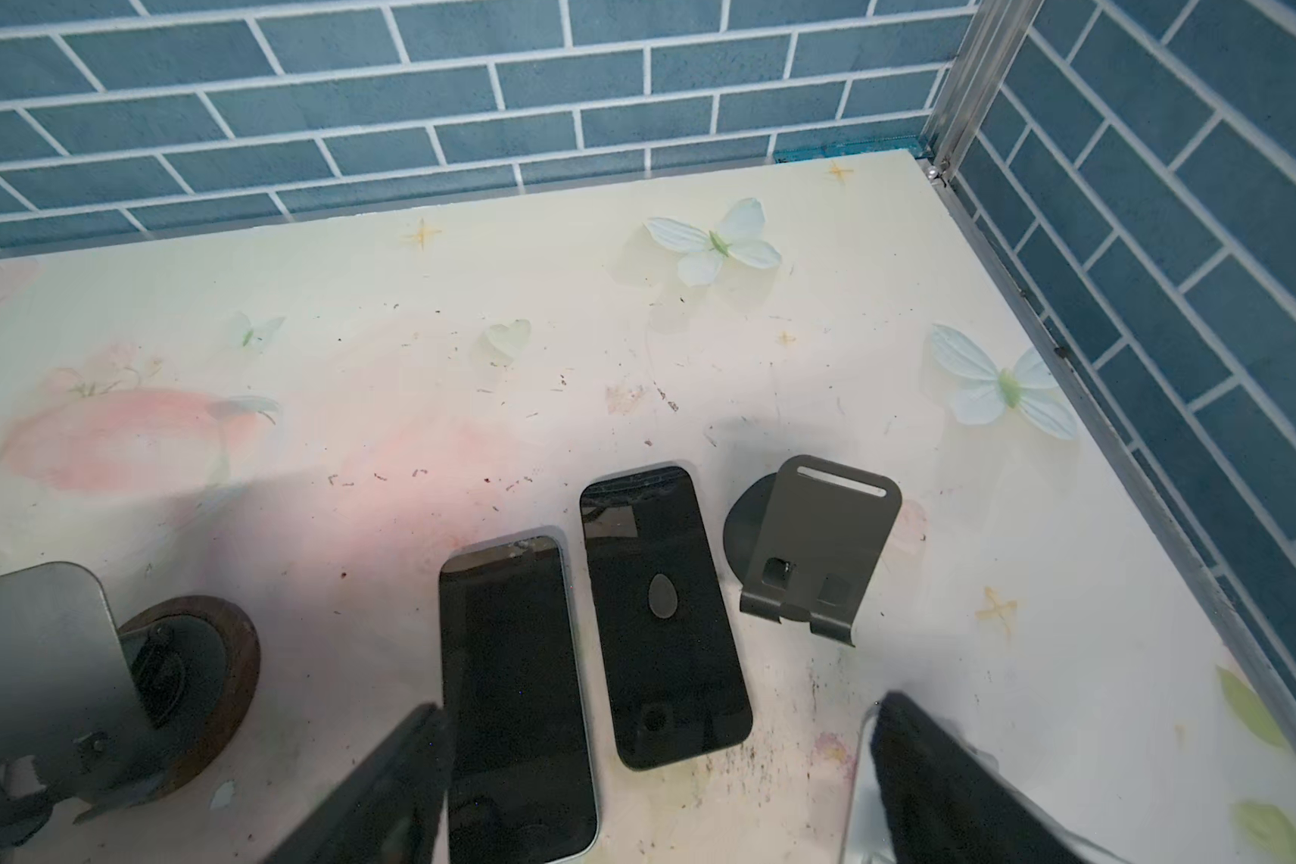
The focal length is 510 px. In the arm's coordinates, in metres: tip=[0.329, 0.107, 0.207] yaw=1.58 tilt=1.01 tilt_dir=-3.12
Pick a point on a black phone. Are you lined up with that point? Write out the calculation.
Black phone: at (668, 650)
Spot straight below the gripper: (658, 746)
Gap right in the picture ≈ 0.006 m
Gap up in the picture ≈ 0.043 m
Picture right, in the arm's axes = (cos(yaw), sin(yaw)) = (cos(1.58), sin(1.58)) = (-0.009, 1.000)
Picture up, in the arm's axes = (-sin(yaw), cos(yaw)) = (-1.000, -0.009)
Move = gap right × picture right + gap up × picture up = 0.006 × (-0.009, 1.000) + 0.043 × (-1.000, -0.009) = (-0.043, 0.006) m
Target = tip + move = (0.329, 0.107) + (-0.043, 0.006) = (0.286, 0.113) m
Length of the move = √((-0.043)² + 0.006²) = 0.043 m
Lined up (within 0.02 m)? 0.043 ≥ 0.02, so no
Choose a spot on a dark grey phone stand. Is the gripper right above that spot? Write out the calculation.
Dark grey phone stand: at (810, 521)
Spot straight below the gripper: (658, 746)
Gap right in the picture ≈ 0.077 m
Gap up in the picture ≈ 0.088 m
Picture right, in the arm's axes = (cos(yaw), sin(yaw)) = (cos(1.58), sin(1.58)) = (-0.009, 1.000)
Picture up, in the arm's axes = (-sin(yaw), cos(yaw)) = (-1.000, -0.009)
Move = gap right × picture right + gap up × picture up = 0.077 × (-0.009, 1.000) + 0.088 × (-1.000, -0.009) = (-0.089, 0.076) m
Target = tip + move = (0.329, 0.107) + (-0.089, 0.076) = (0.240, 0.183) m
Length of the move = √((-0.089)² + 0.076²) = 0.117 m
Lined up (within 0.02 m)? 0.117 ≥ 0.02, so no
